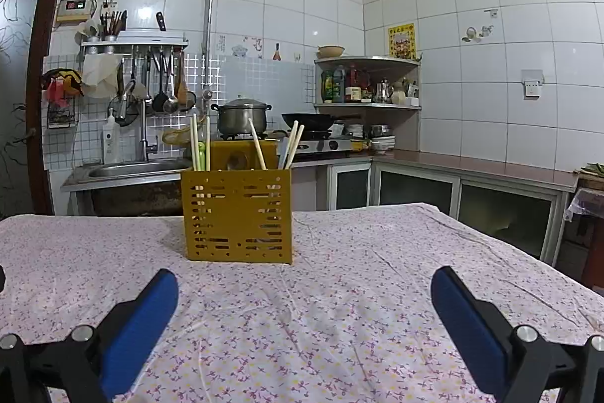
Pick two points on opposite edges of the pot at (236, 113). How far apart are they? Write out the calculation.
Real size: about 23.6 cm
Edge pixels: (217, 118), (265, 115)
Size in pixels = sqrt((265 - 217)^2 + (118 - 115)^2) = 48 px
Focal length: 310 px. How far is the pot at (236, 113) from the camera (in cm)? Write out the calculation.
Distance from the camera = focal length * real size / size in pixels = 310 * 23.6 / 48 = 152.4 cm
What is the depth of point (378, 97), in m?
2.005
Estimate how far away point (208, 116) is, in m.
1.698
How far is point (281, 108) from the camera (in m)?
2.010
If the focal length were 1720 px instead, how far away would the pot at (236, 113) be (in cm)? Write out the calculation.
Distance from the camera = focal length * real size / size in pixels = 1720 * 23.6 / 48 = 845.7 cm
